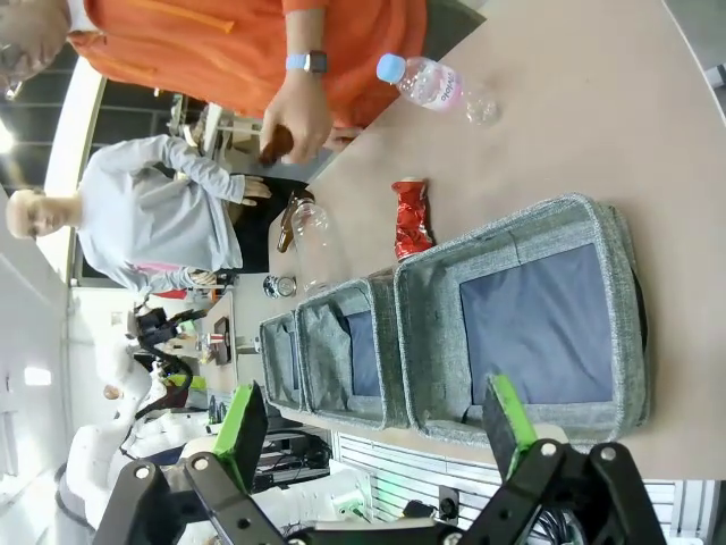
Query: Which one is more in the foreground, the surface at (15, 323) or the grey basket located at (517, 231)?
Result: grey basket located at (517, 231)
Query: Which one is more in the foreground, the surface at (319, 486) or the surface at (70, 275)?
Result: surface at (319, 486)
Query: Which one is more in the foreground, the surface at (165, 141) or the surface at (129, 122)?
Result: surface at (165, 141)
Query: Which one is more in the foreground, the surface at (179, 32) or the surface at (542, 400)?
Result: surface at (542, 400)
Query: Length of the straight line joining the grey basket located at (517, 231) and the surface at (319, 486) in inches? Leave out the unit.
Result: 35.0
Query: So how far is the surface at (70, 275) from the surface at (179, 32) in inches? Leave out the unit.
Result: 217.3
